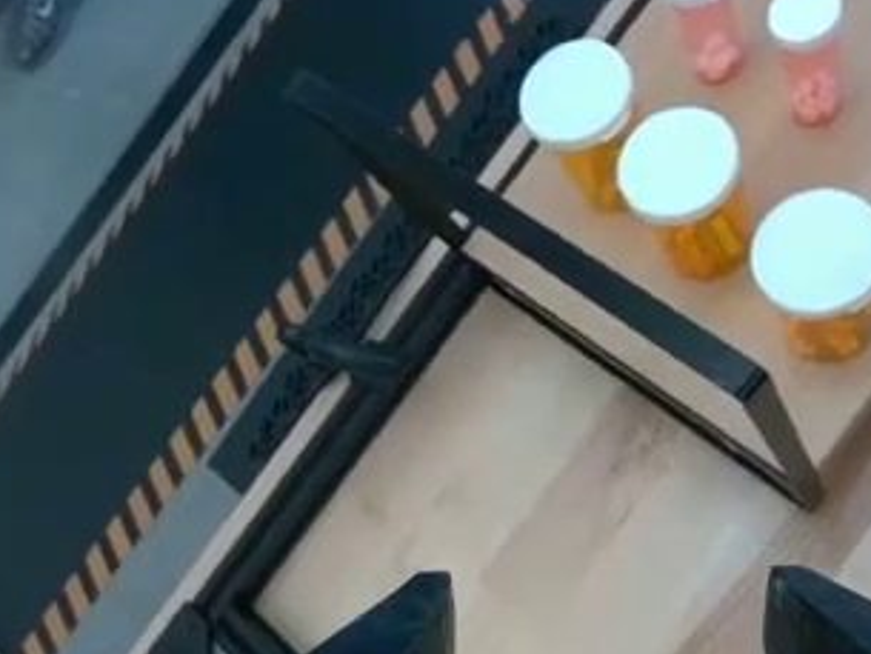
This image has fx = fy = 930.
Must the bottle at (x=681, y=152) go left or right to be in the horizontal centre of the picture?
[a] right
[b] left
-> [b]
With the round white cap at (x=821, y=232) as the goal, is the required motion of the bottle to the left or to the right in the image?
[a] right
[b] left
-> [a]
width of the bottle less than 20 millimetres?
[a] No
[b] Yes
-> [a]
